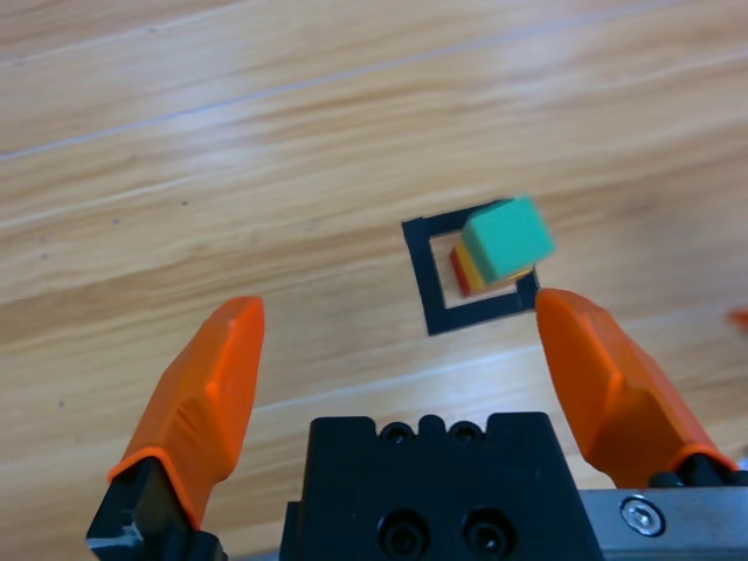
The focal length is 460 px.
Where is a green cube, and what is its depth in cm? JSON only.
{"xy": [507, 239], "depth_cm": 28.0}
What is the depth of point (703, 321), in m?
0.38
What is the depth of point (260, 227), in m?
0.41
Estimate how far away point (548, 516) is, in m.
0.06
